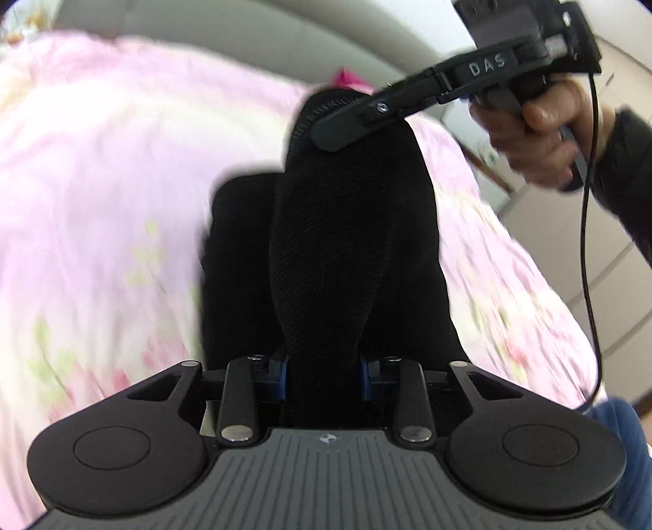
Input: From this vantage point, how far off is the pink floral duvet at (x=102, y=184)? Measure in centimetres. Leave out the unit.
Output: 24.9
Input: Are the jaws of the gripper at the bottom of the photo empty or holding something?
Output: Holding dark fabric
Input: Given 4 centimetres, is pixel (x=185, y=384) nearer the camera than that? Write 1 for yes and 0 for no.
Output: 0
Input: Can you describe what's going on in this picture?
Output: A gripper at the bottom of the view is holding up a piece of black knitted fabric, possibly a sock, in front of a bed with floral bedding. On the right, a person's hand holds a second black device with a cable, and its tip is touching the top of the fabric. Part of the person's dark sleeve and some blue fabric can also be seen.
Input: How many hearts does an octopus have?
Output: An octopus has three hearts.
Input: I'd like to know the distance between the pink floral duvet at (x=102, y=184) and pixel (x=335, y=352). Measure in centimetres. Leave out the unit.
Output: 31.1
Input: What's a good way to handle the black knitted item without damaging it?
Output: Grip it gently by a thick, folded part and avoid pulling hard, so the knit doesn't stretch or snag.
